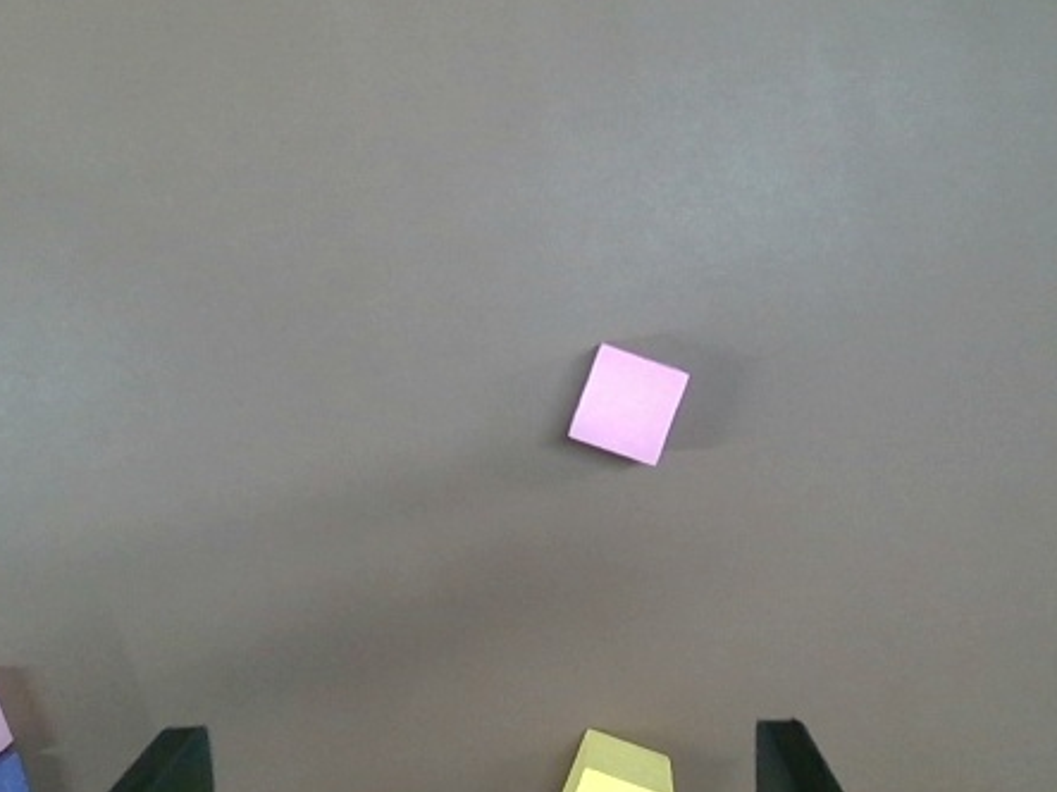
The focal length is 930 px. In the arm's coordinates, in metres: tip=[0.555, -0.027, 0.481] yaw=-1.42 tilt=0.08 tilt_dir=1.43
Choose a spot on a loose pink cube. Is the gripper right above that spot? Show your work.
Loose pink cube: at (631, 404)
Going straight down, the gripper lands at: (578, 434)
Gap right in the picture ~ 0.034 m
Gap up in the picture ~ 0.019 m
Picture right, in the arm's axes = (cos(yaw), sin(yaw)) = (cos(-1.42), sin(-1.42)) = (0.150, -0.989)
Picture up, in the arm's axes = (-sin(yaw), cos(yaw)) = (0.989, 0.150)
Move = gap right * picture right + gap up * picture up = 0.034 * (0.150, -0.989) + 0.019 * (0.989, 0.150) = (0.024, -0.031) m
Target = tip + move = (0.555, -0.027) + (0.024, -0.031) = (0.579, -0.058) m
Distance to move = sqrt(0.024**2 + (-0.031)**2) = 0.039 m
Lined up (within 0.02 m)? 0.039 >= 0.02, so no
